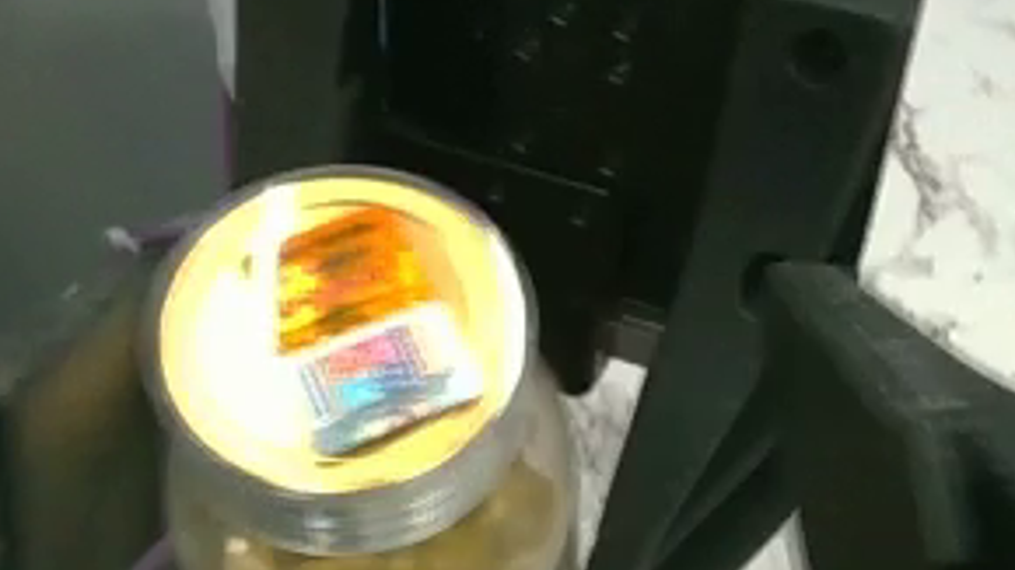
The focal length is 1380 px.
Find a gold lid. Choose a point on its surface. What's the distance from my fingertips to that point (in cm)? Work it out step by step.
Where the fingertips would meet: at (468, 288), depth ≈ 14.9 cm
Gold lid: at (327, 267), depth ≈ 14.7 cm
Ahead = object depth - fingertip depth = 14.7 - 14.9 = -0.2 cm
Right of the fingertips ≈ -1.5 cm
Down from the fingertips ≈ -0.2 cm
Distance = sqrt(ahead^2 + right^2 + down^2) = sqrt((-0.2)^2 + (-1.5)^2 + (-0.2)^2) = 1.5 cm
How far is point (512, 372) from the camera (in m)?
0.142
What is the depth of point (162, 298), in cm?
13.9
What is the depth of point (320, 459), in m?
0.135
